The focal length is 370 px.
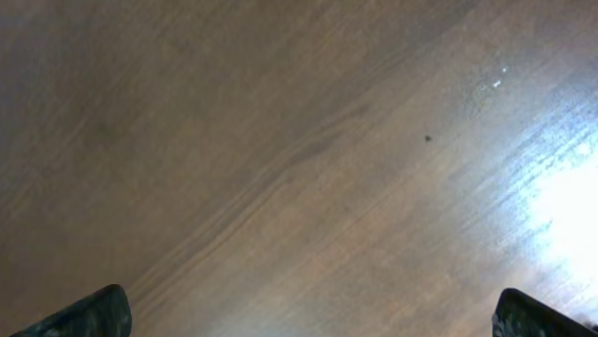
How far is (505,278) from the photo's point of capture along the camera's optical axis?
35.8 centimetres

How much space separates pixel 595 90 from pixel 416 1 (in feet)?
0.573

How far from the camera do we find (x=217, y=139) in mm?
358

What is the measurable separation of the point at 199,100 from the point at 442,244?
270 mm

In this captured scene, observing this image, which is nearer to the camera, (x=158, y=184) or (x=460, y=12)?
(x=460, y=12)

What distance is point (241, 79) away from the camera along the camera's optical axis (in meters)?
0.345

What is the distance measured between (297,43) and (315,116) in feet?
0.218

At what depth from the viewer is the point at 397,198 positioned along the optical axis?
1.155 feet

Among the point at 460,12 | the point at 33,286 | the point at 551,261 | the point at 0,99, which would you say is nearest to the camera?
the point at 460,12

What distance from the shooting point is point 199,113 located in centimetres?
35.5

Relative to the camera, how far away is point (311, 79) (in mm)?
338

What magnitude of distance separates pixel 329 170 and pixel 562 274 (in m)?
0.250

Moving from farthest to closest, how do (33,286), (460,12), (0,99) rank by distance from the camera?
(33,286) → (0,99) → (460,12)

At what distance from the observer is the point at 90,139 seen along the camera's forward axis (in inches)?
14.60

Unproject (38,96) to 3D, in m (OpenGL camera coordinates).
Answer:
(-0.252, 0.070, -0.367)

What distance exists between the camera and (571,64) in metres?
0.313

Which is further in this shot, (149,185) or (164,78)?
(149,185)

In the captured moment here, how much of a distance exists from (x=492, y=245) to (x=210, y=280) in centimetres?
28.6

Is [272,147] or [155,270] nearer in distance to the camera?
[272,147]

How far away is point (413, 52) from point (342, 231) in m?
0.178

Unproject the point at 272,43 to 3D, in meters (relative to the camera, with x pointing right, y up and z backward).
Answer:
(-0.023, 0.111, -0.335)

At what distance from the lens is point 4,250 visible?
0.406 metres

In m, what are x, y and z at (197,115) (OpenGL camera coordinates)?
(-0.095, 0.049, -0.355)
